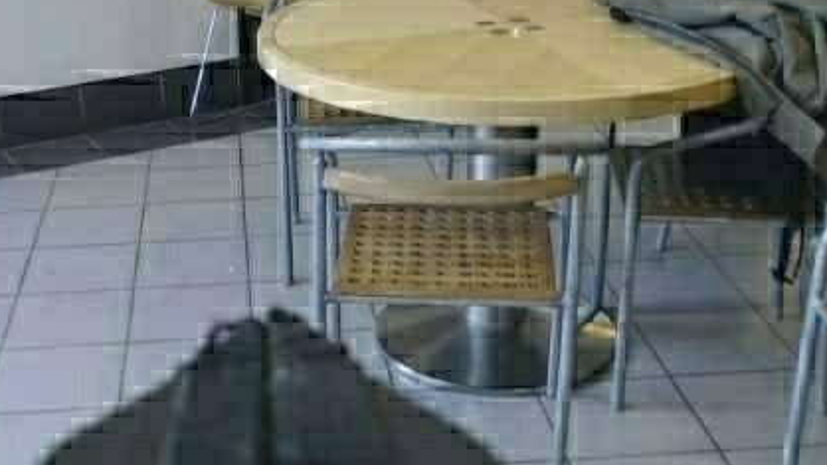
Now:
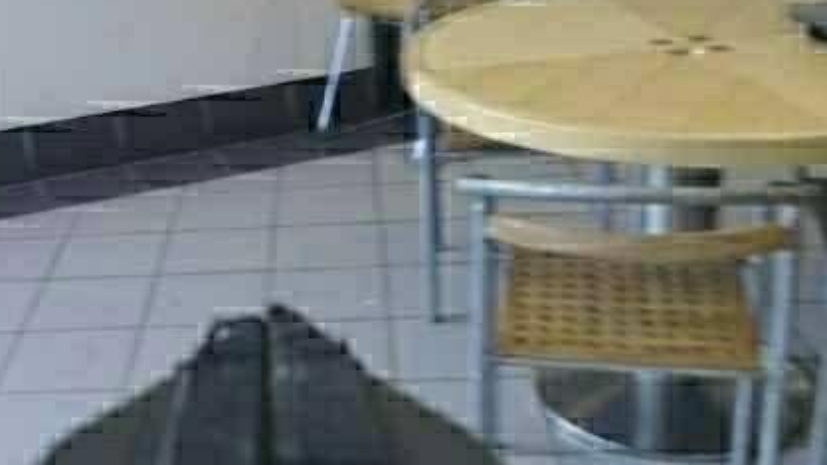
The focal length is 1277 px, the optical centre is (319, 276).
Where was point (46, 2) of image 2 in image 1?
out of view
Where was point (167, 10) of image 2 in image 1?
[43, 2]
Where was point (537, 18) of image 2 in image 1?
[376, 3]
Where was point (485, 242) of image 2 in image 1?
[325, 193]
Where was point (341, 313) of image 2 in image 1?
[205, 279]
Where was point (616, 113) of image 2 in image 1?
[435, 81]
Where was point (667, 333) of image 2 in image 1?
[481, 272]
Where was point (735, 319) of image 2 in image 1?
[539, 259]
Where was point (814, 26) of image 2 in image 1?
[615, 9]
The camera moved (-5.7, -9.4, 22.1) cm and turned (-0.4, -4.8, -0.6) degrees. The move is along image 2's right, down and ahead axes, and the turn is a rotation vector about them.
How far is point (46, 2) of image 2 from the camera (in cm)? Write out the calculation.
Match in image 1: out of view, so can't triangulate
Estimated depth ≈ 326.0 cm
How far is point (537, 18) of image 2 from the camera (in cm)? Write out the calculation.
Match in image 1: (376, 3)
Lens distortion: small
With the camera's turn undone = (376, 3) rotated by (0.4, 4.8, 0.6) degrees = (487, -7)
Shift in x = 487 - 537 = -50 px
Pixels from centre = 487 - 319 = 168 px
Depth = (focal length * move right - pixels from centre * move ahead) / shift = (1277 * (-5.7) - 168 * 22.1) / (-50) = (-7278.9 - 3712.8) / (-50) = -10991.7 / (-50) = 219.8 cm
